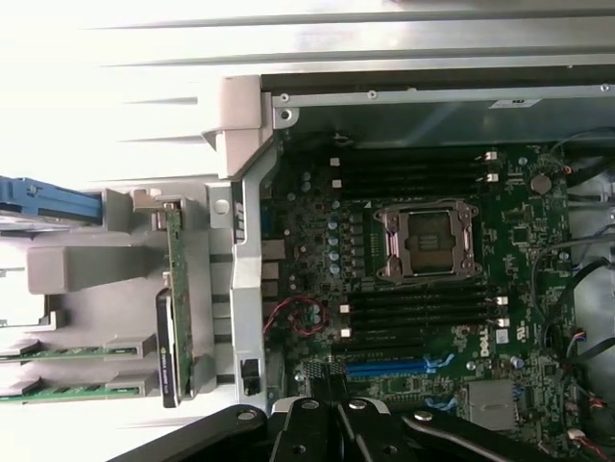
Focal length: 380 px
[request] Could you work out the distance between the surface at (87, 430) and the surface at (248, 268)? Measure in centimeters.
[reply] 29.2 centimeters
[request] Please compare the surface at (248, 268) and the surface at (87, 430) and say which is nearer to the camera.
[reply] The surface at (248, 268)
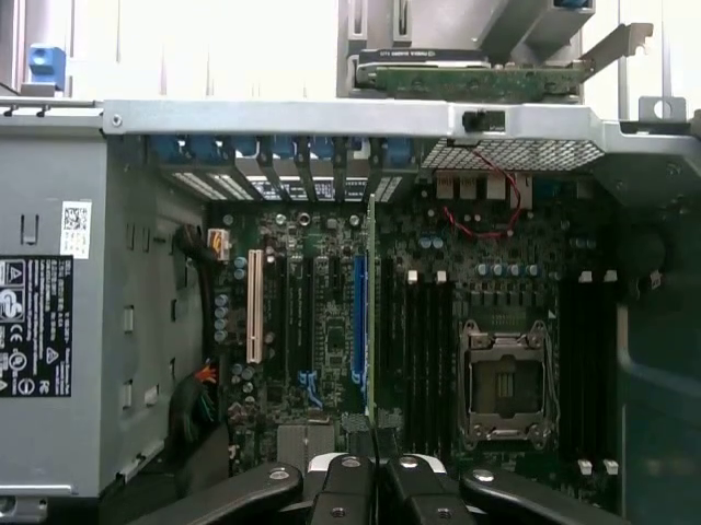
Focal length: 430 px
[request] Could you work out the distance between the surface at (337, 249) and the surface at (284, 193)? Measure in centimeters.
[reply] 6.4 centimeters
